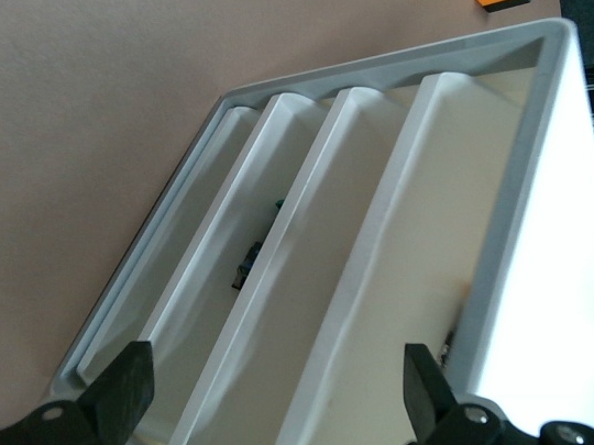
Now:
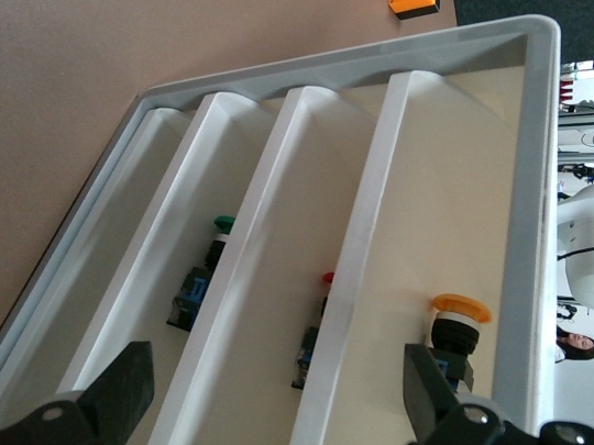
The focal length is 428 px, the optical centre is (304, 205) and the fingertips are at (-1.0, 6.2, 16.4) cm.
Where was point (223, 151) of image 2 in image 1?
[288, 141]
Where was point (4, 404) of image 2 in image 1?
[102, 347]
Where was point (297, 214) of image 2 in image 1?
[339, 203]
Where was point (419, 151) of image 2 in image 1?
[448, 145]
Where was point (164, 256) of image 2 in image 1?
[230, 233]
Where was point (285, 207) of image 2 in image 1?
[328, 195]
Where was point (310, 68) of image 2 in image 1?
[358, 71]
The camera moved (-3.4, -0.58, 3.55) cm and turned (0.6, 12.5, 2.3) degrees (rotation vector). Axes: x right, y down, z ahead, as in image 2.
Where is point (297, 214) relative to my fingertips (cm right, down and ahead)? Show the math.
Match in image 1: (339, 203)
Lens distortion: small
Without the rotation = (339, 203) rotated by (-0.6, -12.5, -2.3) degrees = (245, 208)
Disparity in x = 245 - 297 = -52 px
Pixels from centre = 245 - 304 = -59 px
Depth = (focal length * move right - pixels from centre * move ahead) / disparity = (428 * (-3.4) - (-59) * 3.55) / (-52) = (-1455.2 - (-209.45)) / (-52) = -1245.75 / (-52) = 24.0 cm
Right of the camera = (x - centre x) * depth / focal length = (297 - 304) * 24.0 / 428 = -0.4 cm
Down from the camera = (y - centre y) * depth / focal length = (214 - 205) * 24.0 / 428 = 0.5 cm
Offset = (right, down, depth) - fingertips = (-0.4, 0.5, 24.0) - (-1.0, 6.2, 16.4) = (0.6, -5.7, 7.6) cm
Is that point where the fingertips would close? no
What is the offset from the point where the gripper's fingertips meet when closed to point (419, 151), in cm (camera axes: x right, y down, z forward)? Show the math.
Match in image 1: (448, 145)
Lens distortion: small
Without the rotation = (448, 145) rotated by (-0.6, -12.5, -2.3) degrees = (347, 149)
Disparity in x = 347 - 419 = -72 px
Pixels from centre = 347 - 304 = 43 px
Depth = (focal length * move right - pixels from centre * move ahead) / disparity = (428 * (-3.4) - 43 * 3.55) / (-72) = (-1455.2 - 152.65) / (-72) = -1607.85 / (-72) = 22.3 cm
Right of the camera = (x - centre x) * depth / focal length = (419 - 304) * 22.3 / 428 = 6.0 cm
Down from the camera = (y - centre y) * depth / focal length = (151 - 205) * 22.3 / 428 = -2.8 cm
Offset = (right, down, depth) - fingertips = (6.0, -2.8, 22.3) - (-1.0, 6.2, 16.4) = (7.0, -9.0, 5.9) cm
Is that point where the fingertips would close? no
